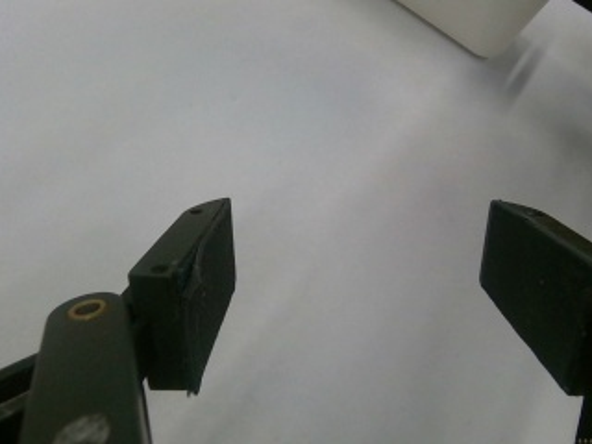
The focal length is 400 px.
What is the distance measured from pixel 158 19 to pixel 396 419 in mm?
261

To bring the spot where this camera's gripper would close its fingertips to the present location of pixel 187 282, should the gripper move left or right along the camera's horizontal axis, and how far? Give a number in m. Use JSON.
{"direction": "left", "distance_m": 0.036}

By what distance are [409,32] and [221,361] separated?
283mm

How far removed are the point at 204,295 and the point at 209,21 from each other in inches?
9.23

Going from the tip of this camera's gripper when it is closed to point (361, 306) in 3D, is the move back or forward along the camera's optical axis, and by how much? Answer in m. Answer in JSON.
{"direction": "forward", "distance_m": 0.082}

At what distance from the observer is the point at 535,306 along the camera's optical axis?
83 millimetres

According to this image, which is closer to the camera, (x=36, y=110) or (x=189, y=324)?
(x=189, y=324)

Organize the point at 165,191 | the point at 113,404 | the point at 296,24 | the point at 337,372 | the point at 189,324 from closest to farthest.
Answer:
the point at 113,404, the point at 189,324, the point at 337,372, the point at 165,191, the point at 296,24

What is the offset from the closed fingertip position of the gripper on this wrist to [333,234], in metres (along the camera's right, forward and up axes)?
(0.004, 0.097, -0.004)

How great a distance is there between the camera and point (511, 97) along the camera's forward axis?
1.009 ft

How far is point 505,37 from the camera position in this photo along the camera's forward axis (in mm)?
299

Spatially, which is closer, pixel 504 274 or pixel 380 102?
pixel 504 274

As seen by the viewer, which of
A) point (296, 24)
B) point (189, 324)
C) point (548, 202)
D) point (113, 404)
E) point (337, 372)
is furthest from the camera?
point (296, 24)

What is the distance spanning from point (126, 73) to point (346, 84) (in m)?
0.134

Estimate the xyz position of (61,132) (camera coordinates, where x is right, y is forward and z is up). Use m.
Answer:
(-0.112, 0.199, 0.043)

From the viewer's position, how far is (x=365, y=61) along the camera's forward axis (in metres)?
0.283

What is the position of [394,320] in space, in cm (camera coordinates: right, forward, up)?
(4.8, 19.3, -4.8)

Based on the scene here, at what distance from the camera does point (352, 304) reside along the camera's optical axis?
0.192 meters

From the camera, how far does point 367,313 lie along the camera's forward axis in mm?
191

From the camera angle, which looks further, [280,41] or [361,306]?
[280,41]

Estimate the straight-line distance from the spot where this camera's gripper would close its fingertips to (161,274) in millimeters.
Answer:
57

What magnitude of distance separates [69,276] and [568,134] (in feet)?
1.147

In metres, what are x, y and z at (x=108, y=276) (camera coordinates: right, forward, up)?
(-0.078, 0.172, -0.023)

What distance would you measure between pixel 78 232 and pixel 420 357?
0.164m

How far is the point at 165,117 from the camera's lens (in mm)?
218

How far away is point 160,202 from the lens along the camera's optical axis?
0.194 meters

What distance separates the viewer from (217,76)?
9.51 inches
